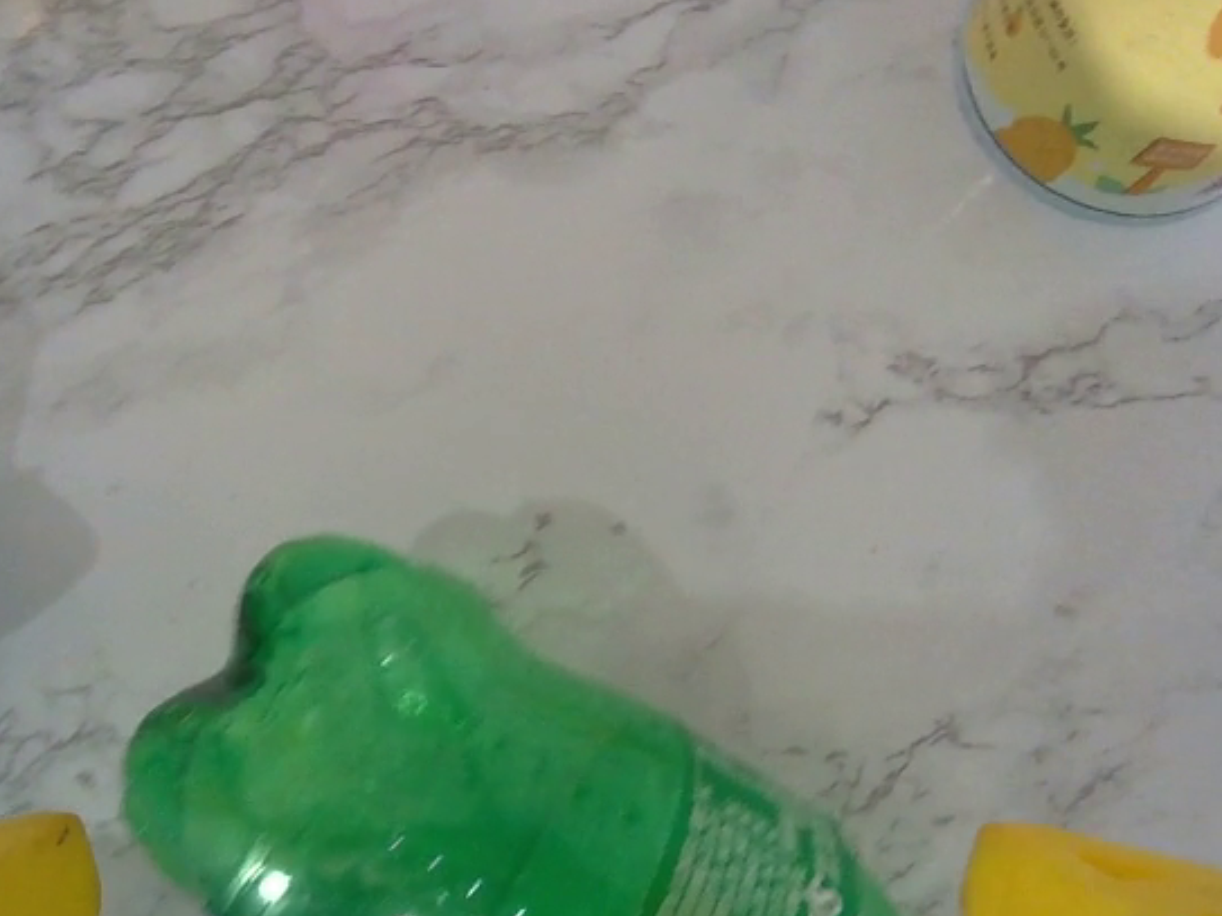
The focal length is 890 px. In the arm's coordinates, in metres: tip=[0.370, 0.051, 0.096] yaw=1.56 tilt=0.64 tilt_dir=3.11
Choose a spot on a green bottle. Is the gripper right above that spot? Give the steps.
Green bottle: at (394, 793)
Spot straight below the gripper: (530, 835)
Error right in the image: about -0.018 m
Error up in the image: about 0.005 m
Image right, in the arm's axes = (cos(yaw), sin(yaw)) = (cos(1.56), sin(1.56)) = (0.011, 1.000)
Image up, in the arm's axes = (-sin(yaw), cos(yaw)) = (-1.000, 0.011)
Move = error right * image right + error up * image up = -0.018 * (0.011, 1.000) + 0.005 * (-1.000, 0.011) = (-0.005, -0.018) m
New position = tip + move = (0.370, 0.051) + (-0.005, -0.018) = (0.365, 0.033) m
Distance to move = sqrt((-0.005)^2 + (-0.018)^2) = 0.019 m
Lined up (within 0.02 m)? 0.019 < 0.02, so yes
